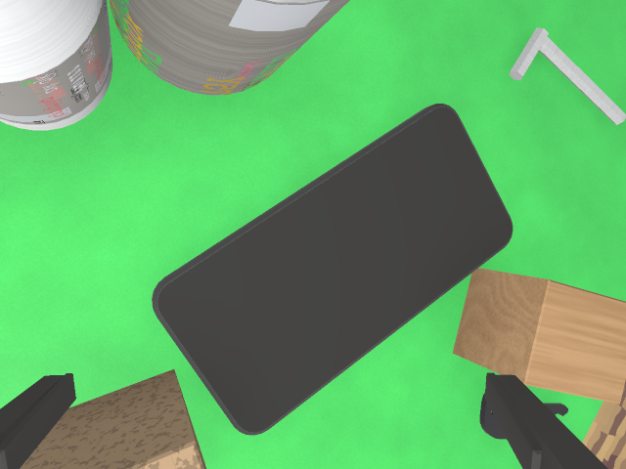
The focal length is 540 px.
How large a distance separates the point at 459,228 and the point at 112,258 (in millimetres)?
150

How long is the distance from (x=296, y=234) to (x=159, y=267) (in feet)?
0.18

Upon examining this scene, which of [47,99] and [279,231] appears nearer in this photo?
[47,99]

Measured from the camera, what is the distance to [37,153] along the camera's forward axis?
7.90 inches

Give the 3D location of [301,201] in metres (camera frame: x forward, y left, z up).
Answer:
(0.226, 0.005, 0.014)

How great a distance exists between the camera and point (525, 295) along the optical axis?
8.85 inches

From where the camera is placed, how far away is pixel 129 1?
15.9cm

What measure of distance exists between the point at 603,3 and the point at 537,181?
0.10 m

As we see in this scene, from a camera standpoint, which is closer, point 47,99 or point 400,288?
point 47,99

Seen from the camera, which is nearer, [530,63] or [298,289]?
[298,289]

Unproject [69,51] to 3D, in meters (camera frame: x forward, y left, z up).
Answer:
(0.128, 0.057, 0.043)

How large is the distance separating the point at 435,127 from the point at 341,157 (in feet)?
0.15

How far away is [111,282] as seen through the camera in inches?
8.30

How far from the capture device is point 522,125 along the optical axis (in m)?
0.27

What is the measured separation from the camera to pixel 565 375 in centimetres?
21.9

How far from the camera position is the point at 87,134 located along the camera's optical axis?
20.6 cm

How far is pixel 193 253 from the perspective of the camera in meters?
0.22
